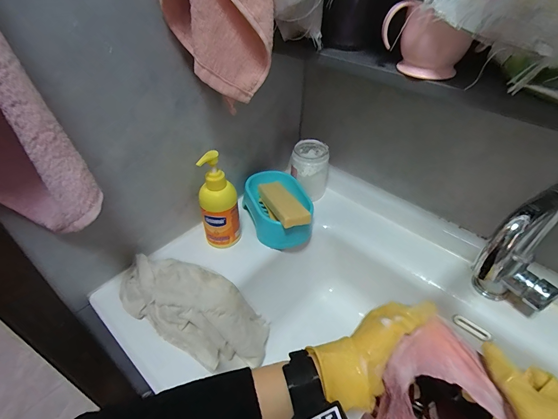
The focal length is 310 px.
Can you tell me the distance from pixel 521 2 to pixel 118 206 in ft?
1.595

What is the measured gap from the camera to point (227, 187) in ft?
1.605

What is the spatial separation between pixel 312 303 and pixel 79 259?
40.0 cm

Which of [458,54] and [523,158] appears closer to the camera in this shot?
[458,54]

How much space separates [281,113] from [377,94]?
17.6cm

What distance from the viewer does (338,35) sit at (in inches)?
16.96

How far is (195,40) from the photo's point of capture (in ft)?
1.163

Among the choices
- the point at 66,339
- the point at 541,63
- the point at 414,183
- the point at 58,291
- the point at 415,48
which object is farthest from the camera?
the point at 414,183

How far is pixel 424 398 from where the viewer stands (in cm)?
48.5

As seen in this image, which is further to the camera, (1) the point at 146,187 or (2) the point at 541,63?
(1) the point at 146,187

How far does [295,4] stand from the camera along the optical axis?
36.2cm

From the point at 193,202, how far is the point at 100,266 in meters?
0.172

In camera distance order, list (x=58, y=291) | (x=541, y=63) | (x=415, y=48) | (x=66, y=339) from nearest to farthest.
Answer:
1. (x=541, y=63)
2. (x=415, y=48)
3. (x=58, y=291)
4. (x=66, y=339)

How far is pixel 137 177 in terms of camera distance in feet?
1.413

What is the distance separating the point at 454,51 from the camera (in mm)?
348

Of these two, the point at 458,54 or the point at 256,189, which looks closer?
the point at 458,54

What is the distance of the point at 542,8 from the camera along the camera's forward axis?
236 millimetres

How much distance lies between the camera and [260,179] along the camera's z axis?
1.969ft

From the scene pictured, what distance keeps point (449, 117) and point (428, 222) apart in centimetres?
19.4

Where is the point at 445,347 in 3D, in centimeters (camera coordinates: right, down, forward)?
(18.8, 15.5, 34.7)

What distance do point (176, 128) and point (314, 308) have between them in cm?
40.7

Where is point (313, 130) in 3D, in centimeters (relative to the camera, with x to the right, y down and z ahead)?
(7.5, -16.9, 65.7)

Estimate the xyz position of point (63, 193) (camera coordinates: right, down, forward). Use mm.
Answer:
(-206, -16, 295)
